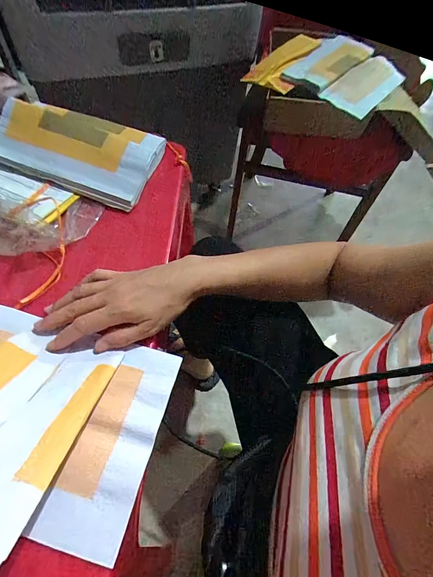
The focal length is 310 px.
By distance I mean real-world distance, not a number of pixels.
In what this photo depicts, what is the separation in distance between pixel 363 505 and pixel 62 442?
0.217 meters

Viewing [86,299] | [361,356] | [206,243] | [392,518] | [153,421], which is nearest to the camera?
[392,518]

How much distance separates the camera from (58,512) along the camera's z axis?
0.255m

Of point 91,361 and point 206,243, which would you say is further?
point 206,243

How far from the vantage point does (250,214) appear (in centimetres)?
120.6

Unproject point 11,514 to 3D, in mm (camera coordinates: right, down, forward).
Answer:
(-133, 146, 199)

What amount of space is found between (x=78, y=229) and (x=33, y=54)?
0.564m

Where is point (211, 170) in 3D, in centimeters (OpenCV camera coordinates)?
(-1.8, -39.7, 103.5)

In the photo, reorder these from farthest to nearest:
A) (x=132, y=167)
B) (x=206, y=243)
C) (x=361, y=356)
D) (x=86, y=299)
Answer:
(x=206, y=243) > (x=132, y=167) > (x=86, y=299) > (x=361, y=356)

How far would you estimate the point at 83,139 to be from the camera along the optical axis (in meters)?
0.454

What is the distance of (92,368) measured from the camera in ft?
1.023

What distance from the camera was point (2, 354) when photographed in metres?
0.299

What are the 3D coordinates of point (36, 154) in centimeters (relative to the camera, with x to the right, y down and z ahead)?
(-26.3, -19.7, 45.2)

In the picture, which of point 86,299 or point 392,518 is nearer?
point 392,518

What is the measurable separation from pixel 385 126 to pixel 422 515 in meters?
0.711

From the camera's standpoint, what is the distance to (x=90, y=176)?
0.445 m

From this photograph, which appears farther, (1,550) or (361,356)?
(361,356)

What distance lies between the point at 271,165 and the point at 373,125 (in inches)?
11.57

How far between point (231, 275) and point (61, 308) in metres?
0.192

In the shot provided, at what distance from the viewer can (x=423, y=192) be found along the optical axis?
4.021 feet

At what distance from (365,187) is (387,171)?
0.067 metres

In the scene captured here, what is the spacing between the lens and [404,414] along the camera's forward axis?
0.648ft

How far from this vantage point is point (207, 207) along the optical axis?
1.172 m
